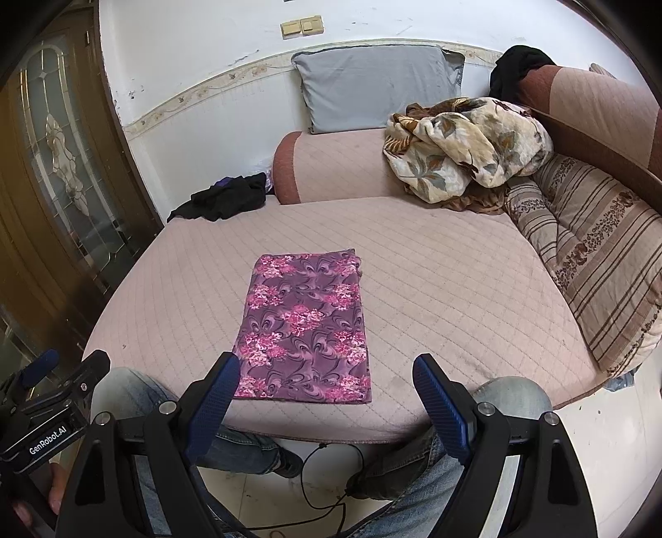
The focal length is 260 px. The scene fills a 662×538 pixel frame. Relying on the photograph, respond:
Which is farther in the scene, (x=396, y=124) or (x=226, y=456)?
(x=396, y=124)

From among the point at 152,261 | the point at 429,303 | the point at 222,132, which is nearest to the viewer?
the point at 429,303

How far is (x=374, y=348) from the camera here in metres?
0.38

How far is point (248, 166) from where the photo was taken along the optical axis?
3.347 ft

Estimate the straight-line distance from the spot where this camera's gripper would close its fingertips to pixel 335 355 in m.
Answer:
0.23

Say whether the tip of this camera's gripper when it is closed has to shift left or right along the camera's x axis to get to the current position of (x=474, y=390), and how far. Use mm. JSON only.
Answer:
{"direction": "right", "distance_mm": 212}

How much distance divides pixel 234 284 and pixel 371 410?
0.39 meters

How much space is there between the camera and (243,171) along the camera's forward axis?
3.390 ft

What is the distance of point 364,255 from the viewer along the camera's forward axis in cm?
54.6

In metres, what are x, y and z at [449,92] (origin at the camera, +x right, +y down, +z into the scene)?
(0.451, -0.702, 0.637)

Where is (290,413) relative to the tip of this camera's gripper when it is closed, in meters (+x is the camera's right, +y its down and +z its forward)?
(-0.053, 0.149, 0.206)

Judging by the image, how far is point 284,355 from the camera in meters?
0.36

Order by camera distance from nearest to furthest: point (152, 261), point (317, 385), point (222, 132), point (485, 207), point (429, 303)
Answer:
point (317, 385) < point (429, 303) < point (485, 207) < point (152, 261) < point (222, 132)

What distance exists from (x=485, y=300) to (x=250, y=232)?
2.038 ft

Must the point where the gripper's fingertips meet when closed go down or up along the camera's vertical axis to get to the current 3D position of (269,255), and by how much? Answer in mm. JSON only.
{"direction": "up", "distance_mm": 95}

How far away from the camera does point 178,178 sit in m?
1.06

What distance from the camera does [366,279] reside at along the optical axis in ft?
1.61

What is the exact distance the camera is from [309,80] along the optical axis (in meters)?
0.68

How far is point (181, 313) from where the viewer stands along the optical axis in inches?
19.62

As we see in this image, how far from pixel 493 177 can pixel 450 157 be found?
0.13m

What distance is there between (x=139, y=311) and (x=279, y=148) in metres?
0.70

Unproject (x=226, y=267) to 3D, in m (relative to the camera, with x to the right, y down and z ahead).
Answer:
(-0.245, -0.045, 0.593)

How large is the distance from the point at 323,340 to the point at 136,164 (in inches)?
50.76

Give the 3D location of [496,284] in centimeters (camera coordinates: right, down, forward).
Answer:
(33.3, -0.1, 41.4)

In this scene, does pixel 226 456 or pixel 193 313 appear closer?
pixel 226 456

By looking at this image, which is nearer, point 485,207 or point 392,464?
point 392,464
